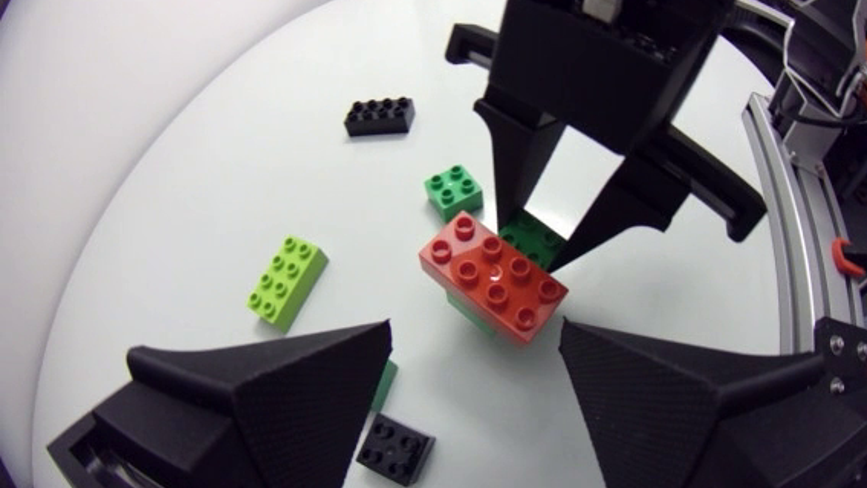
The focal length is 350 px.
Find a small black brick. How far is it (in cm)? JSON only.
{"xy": [395, 447], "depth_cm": 15.2}
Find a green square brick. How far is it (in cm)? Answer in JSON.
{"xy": [456, 188], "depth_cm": 24.1}
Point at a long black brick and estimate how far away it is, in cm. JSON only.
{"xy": [379, 115], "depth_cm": 29.6}
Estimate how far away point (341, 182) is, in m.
0.28
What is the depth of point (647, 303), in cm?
20.2
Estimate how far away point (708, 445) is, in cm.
4.3
